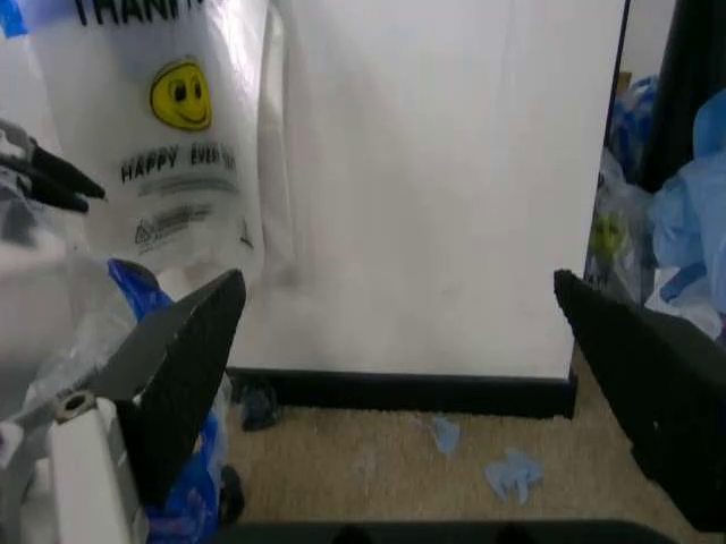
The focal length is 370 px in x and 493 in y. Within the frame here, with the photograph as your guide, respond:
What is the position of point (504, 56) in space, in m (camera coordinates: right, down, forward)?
(0.171, -0.194, 0.430)

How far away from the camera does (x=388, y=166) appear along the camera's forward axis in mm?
484

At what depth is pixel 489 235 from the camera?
1.616 feet

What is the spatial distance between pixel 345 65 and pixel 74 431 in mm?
450

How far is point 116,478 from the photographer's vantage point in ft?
0.20

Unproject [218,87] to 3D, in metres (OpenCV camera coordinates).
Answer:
(-0.150, -0.150, 0.391)

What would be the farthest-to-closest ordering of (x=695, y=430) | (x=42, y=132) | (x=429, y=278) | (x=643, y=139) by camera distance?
(x=643, y=139) → (x=429, y=278) → (x=42, y=132) → (x=695, y=430)

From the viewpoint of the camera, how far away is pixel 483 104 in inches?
17.64

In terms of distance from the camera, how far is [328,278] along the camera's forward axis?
539 mm

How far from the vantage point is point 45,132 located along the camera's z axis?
0.39 m

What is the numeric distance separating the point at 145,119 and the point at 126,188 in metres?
0.07

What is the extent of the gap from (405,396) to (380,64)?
35.8 centimetres

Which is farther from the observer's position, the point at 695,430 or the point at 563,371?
the point at 563,371

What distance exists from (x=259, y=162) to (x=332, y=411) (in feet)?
1.06

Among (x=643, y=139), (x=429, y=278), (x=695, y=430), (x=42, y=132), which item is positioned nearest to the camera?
(x=695, y=430)

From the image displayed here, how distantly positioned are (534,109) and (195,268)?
48.6 cm

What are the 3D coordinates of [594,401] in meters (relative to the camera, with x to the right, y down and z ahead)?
(0.357, 0.143, 0.553)

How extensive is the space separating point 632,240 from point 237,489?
67.8 centimetres

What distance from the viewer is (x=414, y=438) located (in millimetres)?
540

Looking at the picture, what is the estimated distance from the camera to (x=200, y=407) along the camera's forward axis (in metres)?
0.09

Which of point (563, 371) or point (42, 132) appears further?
point (563, 371)

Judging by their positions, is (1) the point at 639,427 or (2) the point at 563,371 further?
(2) the point at 563,371

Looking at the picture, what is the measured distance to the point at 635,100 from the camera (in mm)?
1322
